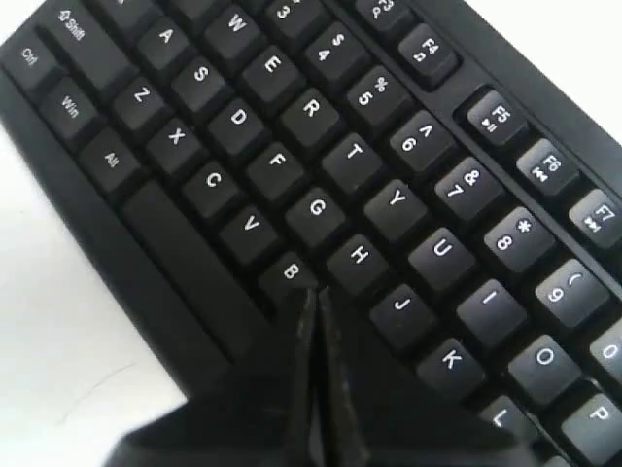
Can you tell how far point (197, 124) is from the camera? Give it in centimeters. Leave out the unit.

15.5

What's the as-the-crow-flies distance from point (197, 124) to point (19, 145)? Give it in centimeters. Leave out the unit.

6.9

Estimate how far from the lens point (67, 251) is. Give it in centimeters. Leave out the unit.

17.6

